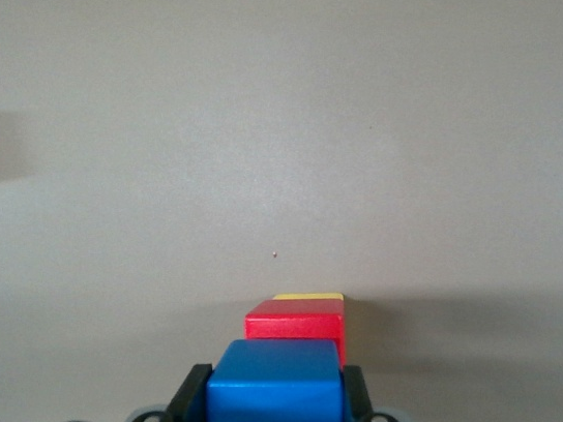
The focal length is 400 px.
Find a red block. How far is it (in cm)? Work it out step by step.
Pixel: (276, 319)
Edge pixels: (245, 332), (344, 332)
Span in the image = 344 - 245 = 99 px
Real span ~ 4.5 cm
Depth = focal length * real span / span in the image = 400 * 4.5 / 99 = 18.2 cm
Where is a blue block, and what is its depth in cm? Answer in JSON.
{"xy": [274, 390], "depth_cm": 13.7}
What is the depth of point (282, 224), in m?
0.29
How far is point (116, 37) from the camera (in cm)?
29.8
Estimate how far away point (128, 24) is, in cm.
29.6
